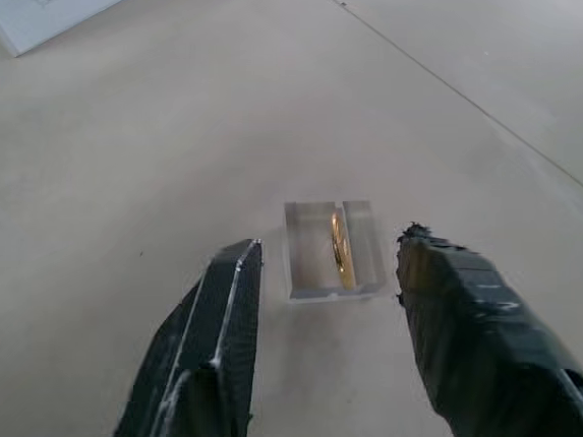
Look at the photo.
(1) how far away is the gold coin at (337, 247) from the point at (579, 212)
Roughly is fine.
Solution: Looks like 0.10 m.
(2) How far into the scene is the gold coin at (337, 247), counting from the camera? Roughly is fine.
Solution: Roughly 0.13 m.
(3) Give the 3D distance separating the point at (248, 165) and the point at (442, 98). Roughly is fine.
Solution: Straight line: 0.09 m.
